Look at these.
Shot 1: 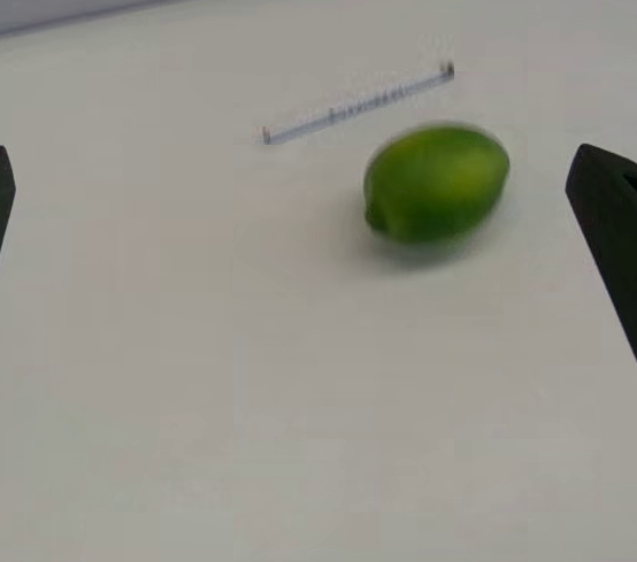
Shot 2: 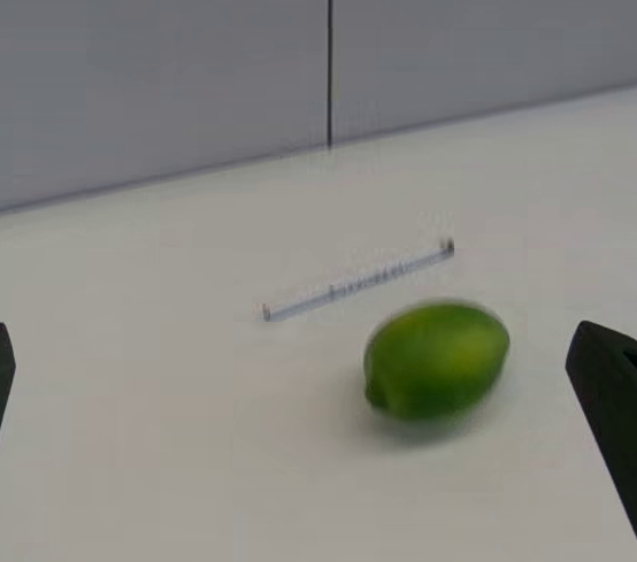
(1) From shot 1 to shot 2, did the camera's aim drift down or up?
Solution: up
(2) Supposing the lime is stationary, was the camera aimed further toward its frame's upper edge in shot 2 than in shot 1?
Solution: yes
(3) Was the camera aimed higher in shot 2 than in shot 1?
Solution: yes
